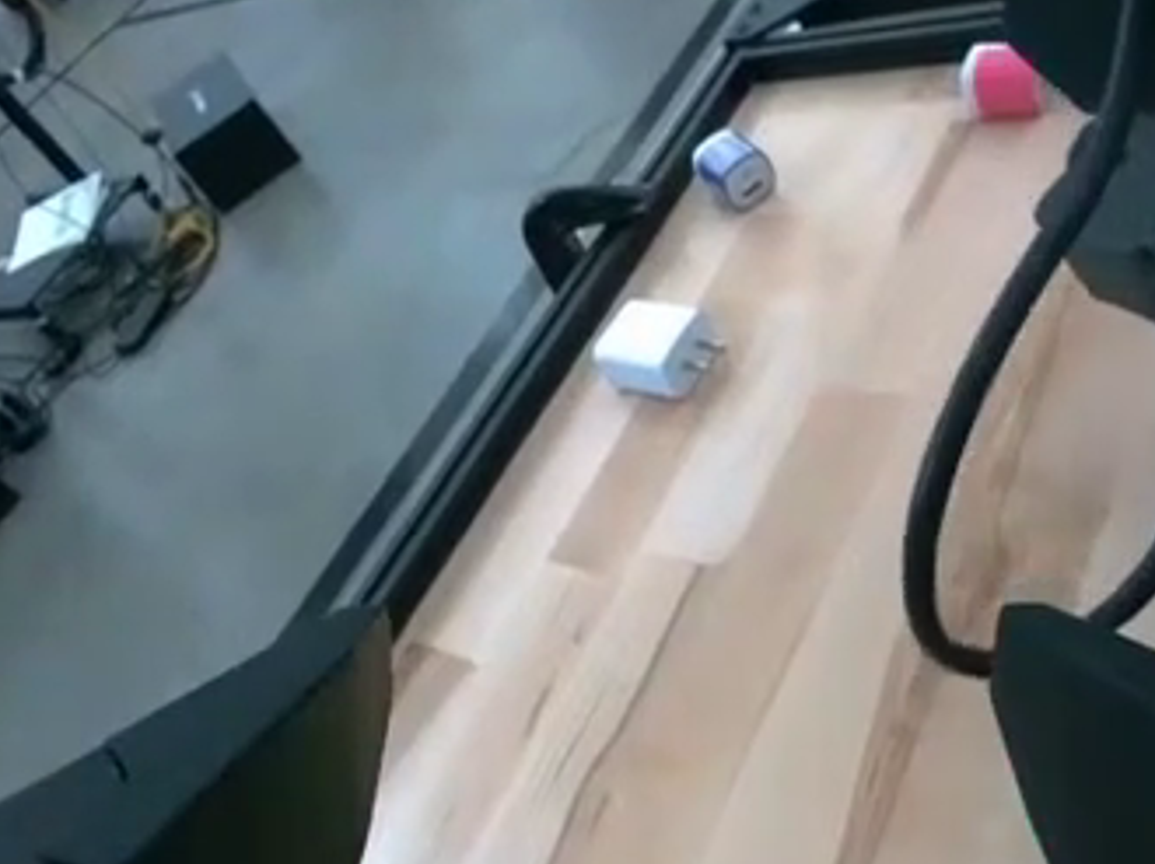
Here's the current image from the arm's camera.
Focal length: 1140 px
Query: If the black box at (229, 145) were tagged 'large' and the white block at (659, 348) tagged 'small', would the tags be wrong?
Result: no
Query: A slot cut to match the width of the black box at (229, 145) is used for the white block at (659, 348). Is the slot too wide or too narrow for it?
Result: too wide
